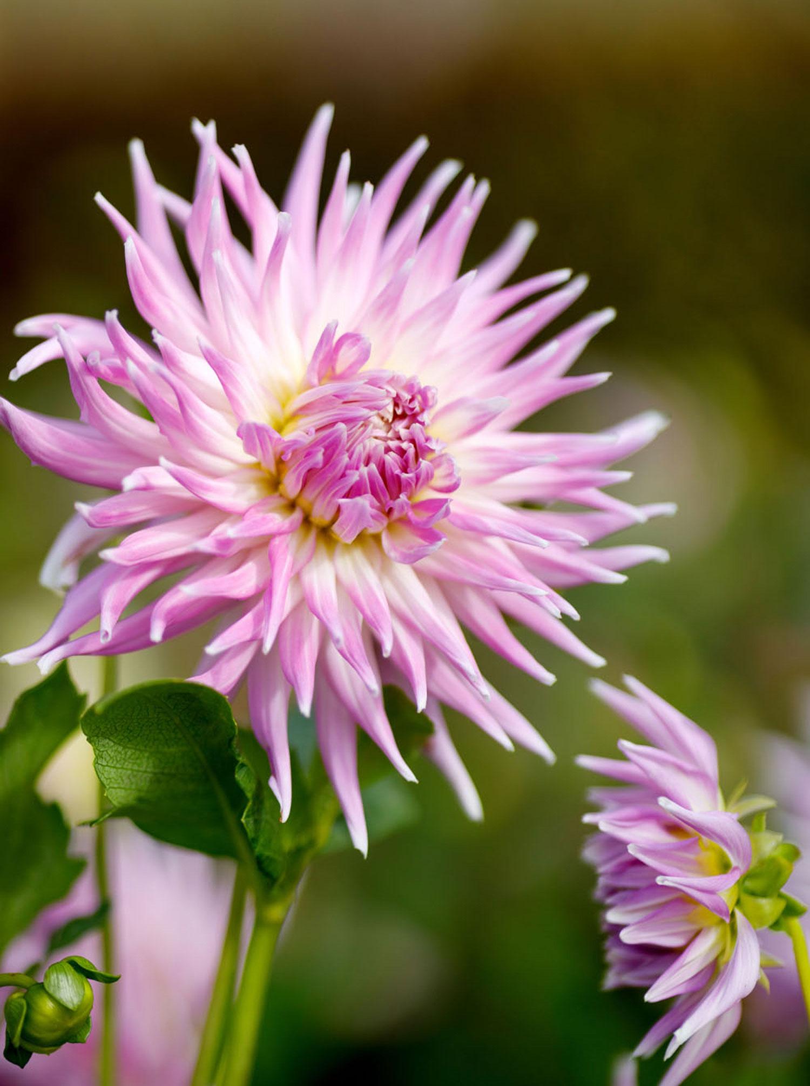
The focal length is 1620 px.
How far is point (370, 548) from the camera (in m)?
0.311
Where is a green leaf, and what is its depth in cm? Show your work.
Position in the image: (170, 764)
Endpoints: (121, 692), (236, 857)
Size in pixels = √((236 - 121)² + (857 - 692)²) = 201 px
Actual size ≈ 3.7 cm
Distance from the camera = focal length · actual size / size in pixels = 1620 · 3.7 / 201 = 29.8 cm
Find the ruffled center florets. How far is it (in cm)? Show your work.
Position in the image: (364, 453)
Endpoints: (277, 435), (457, 479)
Size in pixels = √((457 - 277)² + (479 - 435)²) = 185 px
Actual size ≈ 3.5 cm
Distance from the camera = focal length · actual size / size in pixels = 1620 · 3.5 / 185 = 30.6 cm
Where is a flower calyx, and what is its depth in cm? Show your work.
Position in the image: (769, 879)
Endpoints: (763, 811), (771, 928)
Size in pixels = √((771 - 763)² + (928 - 811)²) = 117 px
Actual size ≈ 2.1 cm
Distance from the camera = focal length · actual size / size in pixels = 1620 · 2.1 / 117 = 29.1 cm
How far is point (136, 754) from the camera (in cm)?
29.4
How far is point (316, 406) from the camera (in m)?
0.305
